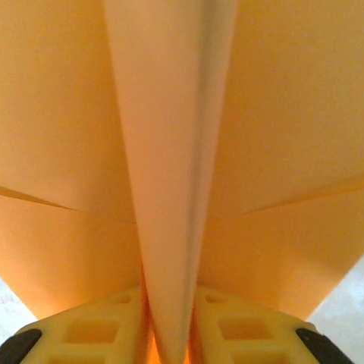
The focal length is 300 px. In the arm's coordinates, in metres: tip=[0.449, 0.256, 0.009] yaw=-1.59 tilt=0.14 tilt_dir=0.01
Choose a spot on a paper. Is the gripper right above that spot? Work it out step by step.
Paper: pixel (167, 151)
Going straight down, the gripper lands at: (169, 298)
Gap right in the image ≈ -0.001 m
Gap up in the image ≈ 0.049 m
Image right, in the arm's axes = (cos(yaw), sin(yaw)) = (cos(-1.59), sin(-1.59)) = (-0.019, -1.000)
Image up, in the arm's axes = (-sin(yaw), cos(yaw)) = (1.000, -0.019)
Move = gap right * image right + gap up * image up = -0.001 * (-0.019, -1.000) + 0.049 * (1.000, -0.019) = (0.049, 0.000) m
Target = tip + move = (0.449, 0.256) + (0.049, 0.000) = (0.498, 0.256) m
Length of the move = sqrt(0.049^2 + 0.000^2) = 0.049 m
Lined up (within 0.02 m)? 0.049 >= 0.02, so no
